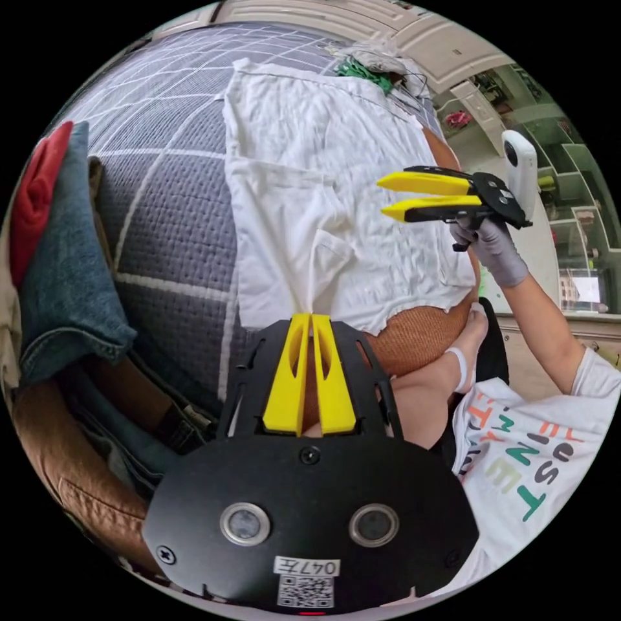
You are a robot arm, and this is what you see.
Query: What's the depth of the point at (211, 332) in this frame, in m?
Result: 0.246 m or so.
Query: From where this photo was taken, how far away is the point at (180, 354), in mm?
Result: About 227 mm.
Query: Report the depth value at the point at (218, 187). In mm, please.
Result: It's 240 mm away.
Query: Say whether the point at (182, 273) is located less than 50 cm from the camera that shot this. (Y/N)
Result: Y
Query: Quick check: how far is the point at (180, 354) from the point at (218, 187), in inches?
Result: I get 11.1 in.
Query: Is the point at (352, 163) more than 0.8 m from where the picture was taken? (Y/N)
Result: N
